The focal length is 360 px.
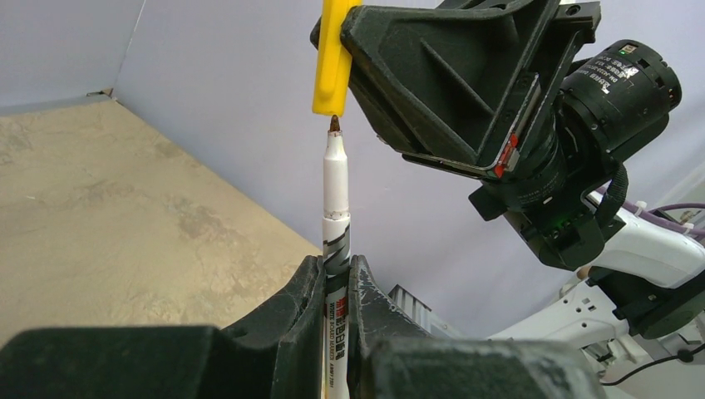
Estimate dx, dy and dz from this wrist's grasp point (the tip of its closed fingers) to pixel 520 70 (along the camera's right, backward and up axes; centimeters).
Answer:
(8.0, -1.1, 8.3)

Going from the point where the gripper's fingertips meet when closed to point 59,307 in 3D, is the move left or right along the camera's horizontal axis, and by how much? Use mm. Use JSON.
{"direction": "left", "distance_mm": 311}

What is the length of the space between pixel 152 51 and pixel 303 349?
0.802 metres

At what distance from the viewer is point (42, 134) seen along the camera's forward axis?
20.92 inches

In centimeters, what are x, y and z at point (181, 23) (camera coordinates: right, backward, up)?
(-32.8, -66.1, 33.5)

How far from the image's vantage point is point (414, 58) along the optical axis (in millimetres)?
131

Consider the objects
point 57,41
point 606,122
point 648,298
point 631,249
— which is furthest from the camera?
point 57,41

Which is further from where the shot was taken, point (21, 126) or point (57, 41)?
point (57, 41)

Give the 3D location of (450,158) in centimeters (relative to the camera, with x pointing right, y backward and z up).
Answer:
(4.1, -15.7, 2.0)

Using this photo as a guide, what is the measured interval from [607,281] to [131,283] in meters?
0.587

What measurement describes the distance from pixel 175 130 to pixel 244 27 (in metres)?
0.257

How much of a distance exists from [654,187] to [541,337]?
0.431 metres

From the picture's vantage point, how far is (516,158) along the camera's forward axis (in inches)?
6.29

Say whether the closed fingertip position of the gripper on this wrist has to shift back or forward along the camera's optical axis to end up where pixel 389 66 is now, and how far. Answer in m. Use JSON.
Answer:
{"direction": "back", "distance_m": 0.025}

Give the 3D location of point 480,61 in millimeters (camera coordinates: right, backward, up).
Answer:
(54, -157, 63)

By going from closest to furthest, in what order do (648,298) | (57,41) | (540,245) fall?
(540,245) → (648,298) → (57,41)

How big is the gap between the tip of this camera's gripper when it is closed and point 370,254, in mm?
637

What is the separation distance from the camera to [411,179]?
0.696 meters

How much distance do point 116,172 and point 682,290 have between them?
2.508 feet

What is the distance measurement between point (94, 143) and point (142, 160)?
0.073 m

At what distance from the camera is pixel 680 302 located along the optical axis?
0.375 meters

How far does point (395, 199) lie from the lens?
28.20 inches

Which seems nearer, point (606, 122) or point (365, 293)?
point (365, 293)

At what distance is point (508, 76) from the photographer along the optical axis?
15.7cm

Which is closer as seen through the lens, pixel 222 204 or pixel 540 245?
pixel 540 245

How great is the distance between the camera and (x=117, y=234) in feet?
1.585

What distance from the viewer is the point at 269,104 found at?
27.08 inches
